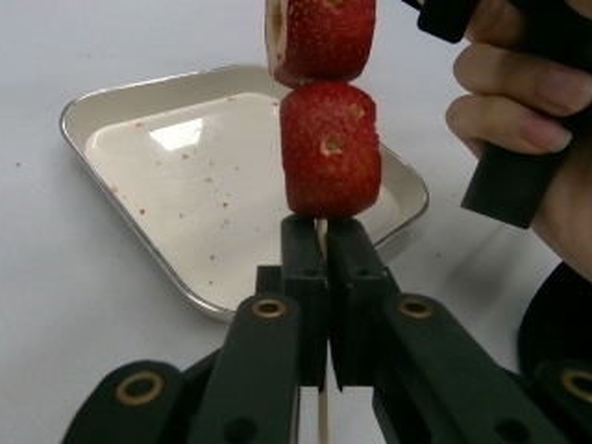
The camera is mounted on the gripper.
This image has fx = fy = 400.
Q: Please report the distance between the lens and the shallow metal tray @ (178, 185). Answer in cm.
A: 19.4cm, roughly.
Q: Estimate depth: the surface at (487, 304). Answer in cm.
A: The camera is 20.3cm from the surface at (487, 304).
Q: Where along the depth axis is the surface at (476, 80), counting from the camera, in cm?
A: Around 15.0cm.
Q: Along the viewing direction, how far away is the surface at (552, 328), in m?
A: It's 0.196m away.
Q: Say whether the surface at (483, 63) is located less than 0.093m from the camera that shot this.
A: No
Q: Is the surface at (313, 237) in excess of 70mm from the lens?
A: Yes
